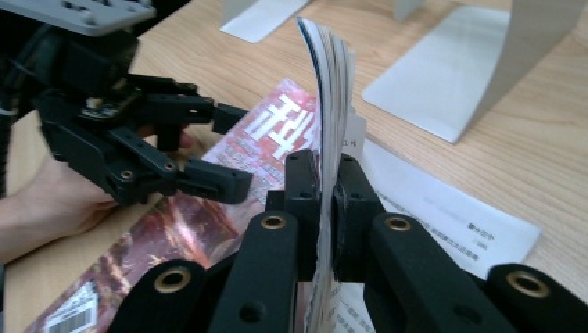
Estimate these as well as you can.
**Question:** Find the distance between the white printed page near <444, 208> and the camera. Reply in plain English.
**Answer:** The camera sees the white printed page near <444, 208> at a depth of 0.169 m.

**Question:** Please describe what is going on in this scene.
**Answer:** A black gripper is pinching a bundle of pages upright above a table, with a colourful printed cover and a white printed sheet lying below. On the left, a person's hand is next to a second black gripper. Some bent white stands are on the table in the background.

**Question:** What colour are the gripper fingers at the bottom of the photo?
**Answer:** The gripper fingers are black.

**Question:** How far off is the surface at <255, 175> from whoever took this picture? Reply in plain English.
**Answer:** Along the camera's viewing axis, the surface at <255, 175> is 0.202 m out.

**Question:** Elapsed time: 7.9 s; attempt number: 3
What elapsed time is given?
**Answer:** 7.9 s

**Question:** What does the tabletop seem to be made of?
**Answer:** The tabletop seems to be made of wood or a wood-look laminate.

